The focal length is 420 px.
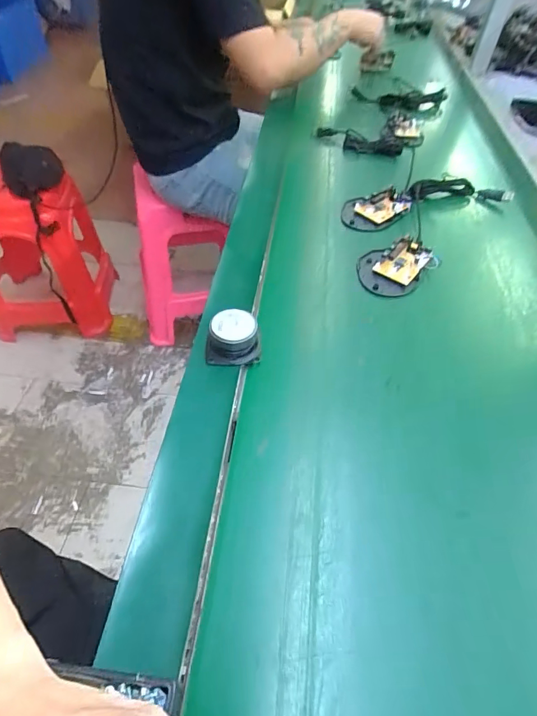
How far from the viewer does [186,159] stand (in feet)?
3.071

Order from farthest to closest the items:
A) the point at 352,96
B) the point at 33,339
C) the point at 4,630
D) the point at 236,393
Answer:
the point at 33,339 > the point at 352,96 > the point at 236,393 > the point at 4,630

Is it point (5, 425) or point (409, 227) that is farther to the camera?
point (5, 425)

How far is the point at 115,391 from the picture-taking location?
1.257m

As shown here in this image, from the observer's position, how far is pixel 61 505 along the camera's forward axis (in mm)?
1030

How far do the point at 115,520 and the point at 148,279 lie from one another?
67.2 cm

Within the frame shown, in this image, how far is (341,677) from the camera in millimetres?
244

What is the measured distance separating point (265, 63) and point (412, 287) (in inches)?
22.93

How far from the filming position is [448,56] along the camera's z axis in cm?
113.3

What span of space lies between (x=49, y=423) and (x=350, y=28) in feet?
3.865

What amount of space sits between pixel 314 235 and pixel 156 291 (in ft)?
2.661

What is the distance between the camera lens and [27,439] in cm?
113.9

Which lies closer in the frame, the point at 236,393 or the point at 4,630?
the point at 4,630

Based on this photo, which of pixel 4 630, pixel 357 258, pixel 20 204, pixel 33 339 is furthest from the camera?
pixel 33 339

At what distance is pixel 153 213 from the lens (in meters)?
1.080

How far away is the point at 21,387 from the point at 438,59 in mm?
1509

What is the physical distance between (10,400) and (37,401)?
72 mm

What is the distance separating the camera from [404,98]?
80.9 centimetres

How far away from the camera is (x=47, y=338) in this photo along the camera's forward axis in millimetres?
1364

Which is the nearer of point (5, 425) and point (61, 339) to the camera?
point (5, 425)

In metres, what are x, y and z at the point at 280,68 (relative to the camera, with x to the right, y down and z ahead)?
(0.023, -0.547, 0.786)

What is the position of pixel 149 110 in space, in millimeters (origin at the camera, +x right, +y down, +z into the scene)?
(-251, -525, 881)

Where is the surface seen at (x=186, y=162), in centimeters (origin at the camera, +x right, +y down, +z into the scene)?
(-18.4, -44.2, 94.0)
